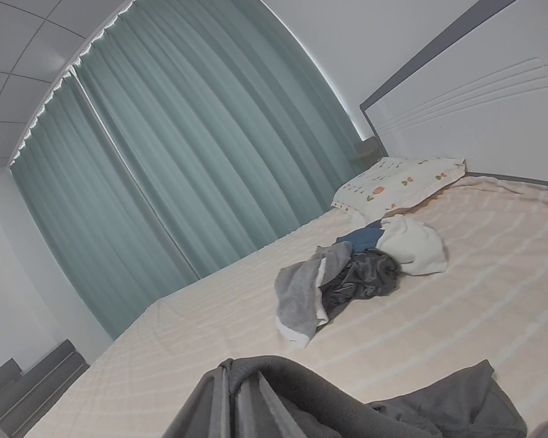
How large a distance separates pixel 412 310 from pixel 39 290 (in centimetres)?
308.8

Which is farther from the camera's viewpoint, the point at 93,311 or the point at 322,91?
the point at 93,311

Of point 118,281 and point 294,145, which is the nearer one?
point 294,145

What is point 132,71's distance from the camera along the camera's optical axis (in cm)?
156.6

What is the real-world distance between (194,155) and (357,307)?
1.624m

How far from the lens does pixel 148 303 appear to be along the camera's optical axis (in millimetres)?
2000

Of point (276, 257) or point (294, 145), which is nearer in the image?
point (276, 257)

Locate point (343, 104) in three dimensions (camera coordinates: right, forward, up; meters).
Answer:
(0.517, 1.590, 0.825)

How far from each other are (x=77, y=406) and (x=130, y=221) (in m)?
1.629

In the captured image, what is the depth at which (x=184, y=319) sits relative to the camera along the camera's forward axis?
3.041 ft

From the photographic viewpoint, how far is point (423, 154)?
958 millimetres

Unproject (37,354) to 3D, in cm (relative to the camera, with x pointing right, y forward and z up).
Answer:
(-252.5, 133.7, -142.1)

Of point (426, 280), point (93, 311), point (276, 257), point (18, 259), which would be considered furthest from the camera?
point (93, 311)

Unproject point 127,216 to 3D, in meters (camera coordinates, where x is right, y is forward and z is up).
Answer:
(-1.335, 1.816, 0.052)

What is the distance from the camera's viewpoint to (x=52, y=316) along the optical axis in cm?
157.3

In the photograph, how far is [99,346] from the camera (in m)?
1.923

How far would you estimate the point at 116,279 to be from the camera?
195.6 centimetres

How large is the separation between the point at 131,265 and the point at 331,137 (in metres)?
2.106

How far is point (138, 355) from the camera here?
756 mm

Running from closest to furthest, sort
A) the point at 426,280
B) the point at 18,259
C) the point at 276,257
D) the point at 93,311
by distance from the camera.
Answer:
the point at 426,280, the point at 276,257, the point at 18,259, the point at 93,311

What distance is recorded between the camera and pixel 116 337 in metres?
2.126

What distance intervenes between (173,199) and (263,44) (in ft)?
4.680

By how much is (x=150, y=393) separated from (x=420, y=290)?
2.449 feet
